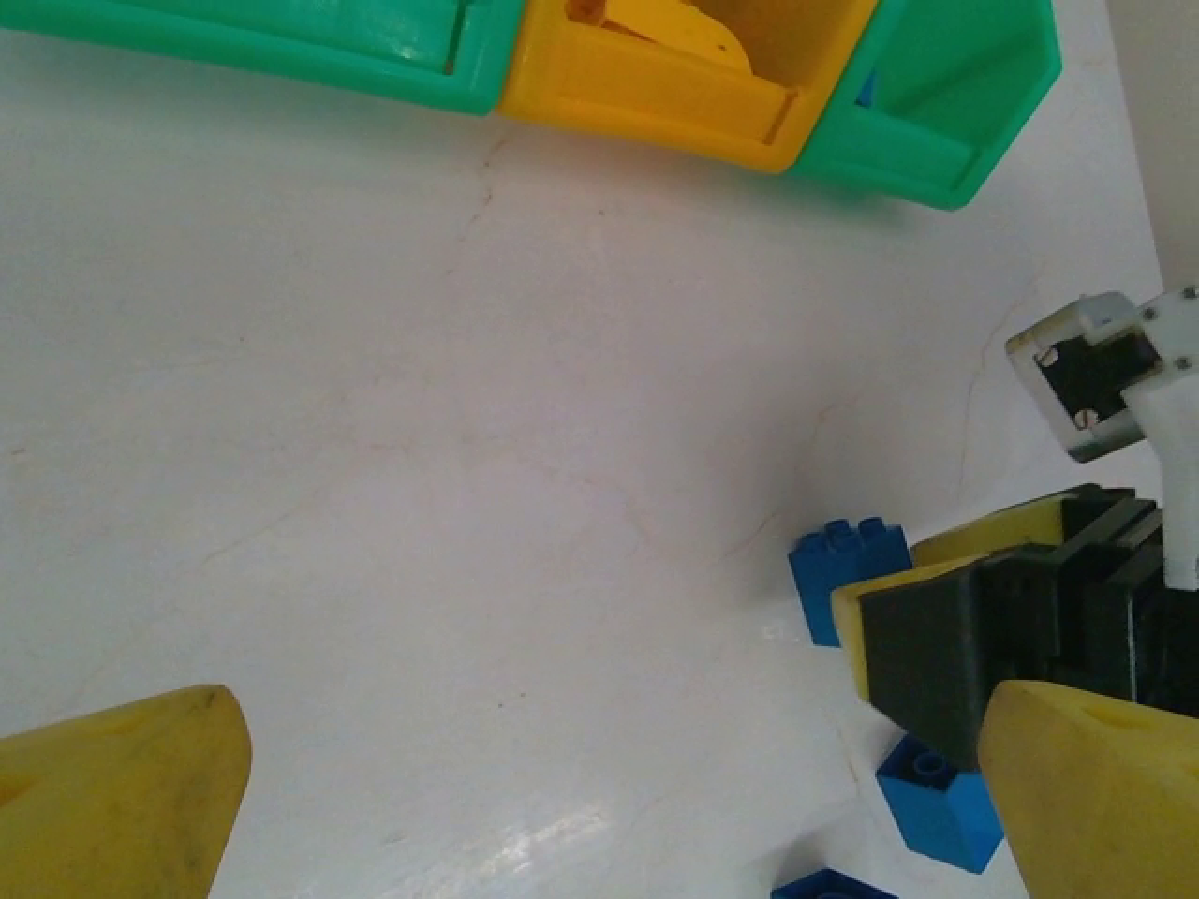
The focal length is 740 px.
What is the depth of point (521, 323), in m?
0.24
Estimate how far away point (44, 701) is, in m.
0.16
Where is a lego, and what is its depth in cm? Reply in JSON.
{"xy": [834, 557], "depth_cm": 27.1}
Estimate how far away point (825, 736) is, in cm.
28.7
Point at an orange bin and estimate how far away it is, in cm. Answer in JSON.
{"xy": [742, 98], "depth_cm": 24.5}
